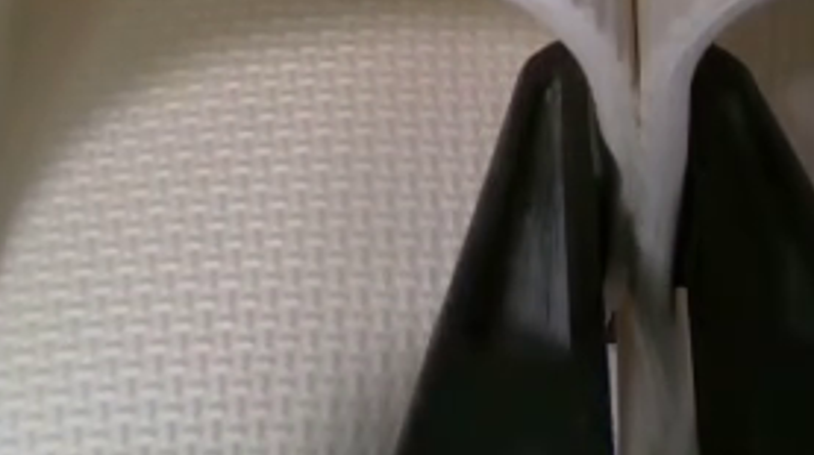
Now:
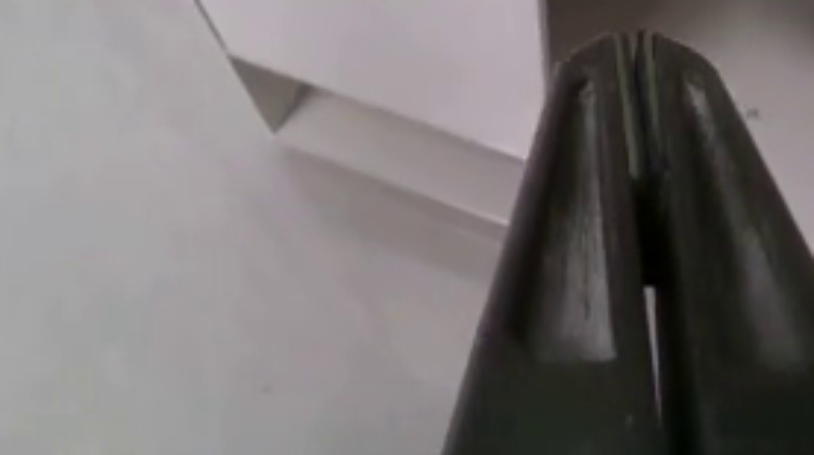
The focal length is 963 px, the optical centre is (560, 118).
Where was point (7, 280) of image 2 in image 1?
out of view
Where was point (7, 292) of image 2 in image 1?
out of view
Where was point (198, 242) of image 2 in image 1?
out of view
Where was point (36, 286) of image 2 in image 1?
out of view
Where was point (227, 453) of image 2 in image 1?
out of view
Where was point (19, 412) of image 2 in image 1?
out of view
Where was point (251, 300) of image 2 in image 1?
out of view
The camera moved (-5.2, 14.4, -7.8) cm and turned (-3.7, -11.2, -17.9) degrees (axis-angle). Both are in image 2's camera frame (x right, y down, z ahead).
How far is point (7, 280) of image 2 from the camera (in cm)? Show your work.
In image 1: out of view, so can't triangulate
Depth by eye ≈ 84.1 cm
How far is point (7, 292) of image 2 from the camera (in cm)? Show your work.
In image 1: out of view, so can't triangulate
Depth by eye ≈ 83.6 cm
